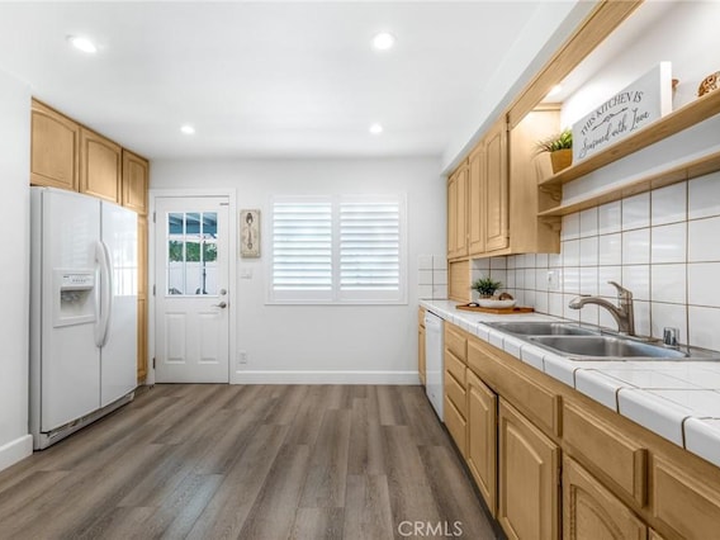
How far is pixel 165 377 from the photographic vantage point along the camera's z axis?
3811 millimetres

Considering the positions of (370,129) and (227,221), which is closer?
(370,129)

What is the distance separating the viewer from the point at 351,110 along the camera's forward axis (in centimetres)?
273

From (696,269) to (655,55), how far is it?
91cm

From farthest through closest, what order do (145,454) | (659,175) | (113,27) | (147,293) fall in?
(147,293) > (145,454) > (113,27) > (659,175)

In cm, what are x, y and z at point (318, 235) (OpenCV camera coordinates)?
(-45, -38, 382)

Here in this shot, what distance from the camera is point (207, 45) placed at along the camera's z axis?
194 centimetres

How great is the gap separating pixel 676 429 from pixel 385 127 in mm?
2853

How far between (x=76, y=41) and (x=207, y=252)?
221 cm

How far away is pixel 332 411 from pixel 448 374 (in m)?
1.12

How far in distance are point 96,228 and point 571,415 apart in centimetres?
325

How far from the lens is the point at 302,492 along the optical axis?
189 cm

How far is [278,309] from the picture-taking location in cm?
383

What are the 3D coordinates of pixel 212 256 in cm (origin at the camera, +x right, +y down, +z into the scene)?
(-163, -15, 385)

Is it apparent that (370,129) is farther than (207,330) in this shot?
No

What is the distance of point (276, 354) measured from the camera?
381 centimetres

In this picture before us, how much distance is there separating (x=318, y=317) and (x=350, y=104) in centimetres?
215

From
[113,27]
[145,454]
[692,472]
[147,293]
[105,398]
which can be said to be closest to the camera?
[692,472]

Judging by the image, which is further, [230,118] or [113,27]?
[230,118]

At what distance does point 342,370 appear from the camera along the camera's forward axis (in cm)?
380

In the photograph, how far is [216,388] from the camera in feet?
12.0

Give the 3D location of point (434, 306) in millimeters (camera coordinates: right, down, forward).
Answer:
(628, 307, 2998)

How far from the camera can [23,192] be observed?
2331 mm
